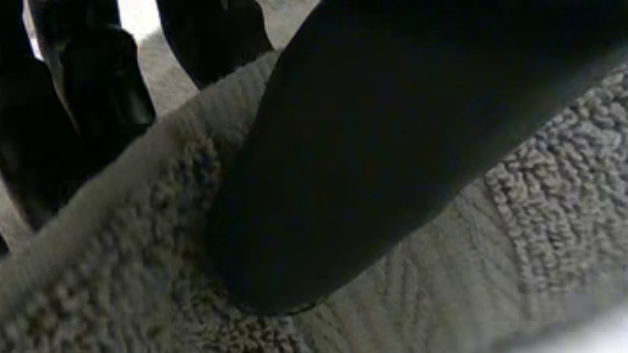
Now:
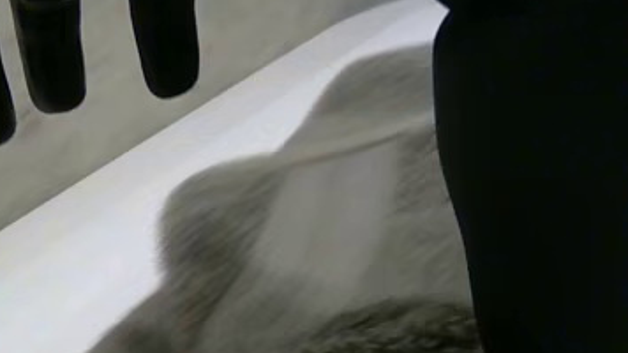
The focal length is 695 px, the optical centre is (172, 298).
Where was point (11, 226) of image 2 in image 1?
out of view
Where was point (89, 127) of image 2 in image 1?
out of view
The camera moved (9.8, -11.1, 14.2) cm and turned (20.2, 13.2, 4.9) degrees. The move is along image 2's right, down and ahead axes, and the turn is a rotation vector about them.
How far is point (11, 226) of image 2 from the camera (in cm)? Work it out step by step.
In image 1: out of view, so can't triangulate
Estimated depth ≈ 61.6 cm
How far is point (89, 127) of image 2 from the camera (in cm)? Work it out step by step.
In image 1: out of view, so can't triangulate
Estimated depth ≈ 66.2 cm
